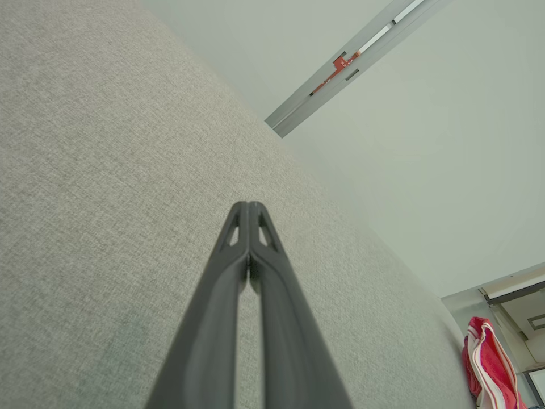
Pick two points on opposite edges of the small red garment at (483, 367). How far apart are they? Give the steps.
Real size ≈ 7.6 cm
Endpoints: (465, 373), (509, 359)
Size in pixels = √((509 - 465)² + (373 - 359)²) = 46 px
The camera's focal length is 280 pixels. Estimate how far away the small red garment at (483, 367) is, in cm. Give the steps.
Distance = focal length · real size / size in pixels = 280 · 7.6 / 46 = 46.3 cm
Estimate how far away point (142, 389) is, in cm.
13.7
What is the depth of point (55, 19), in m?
0.229
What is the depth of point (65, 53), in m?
0.214
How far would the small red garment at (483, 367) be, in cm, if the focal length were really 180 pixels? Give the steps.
Distance = focal length · real size / size in pixels = 180 · 7.6 / 46 = 29.7 cm
